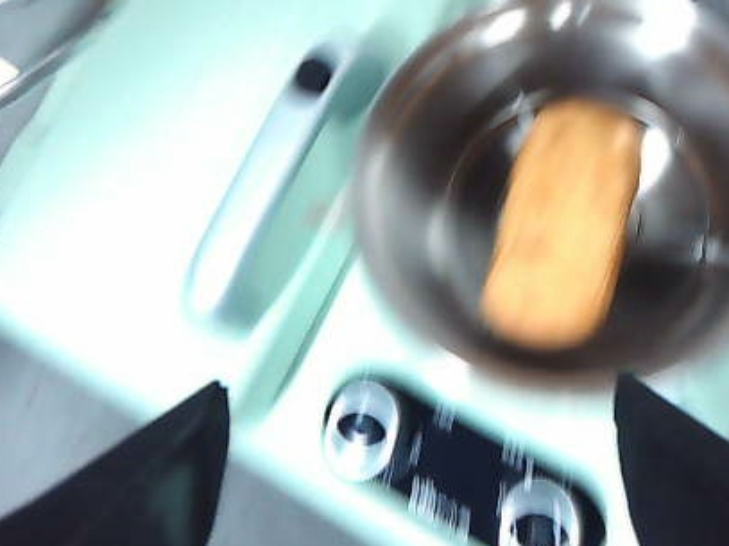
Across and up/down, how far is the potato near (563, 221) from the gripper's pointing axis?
Right 50 millimetres, down 31 millimetres.
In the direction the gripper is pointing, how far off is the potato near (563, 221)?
154 millimetres.
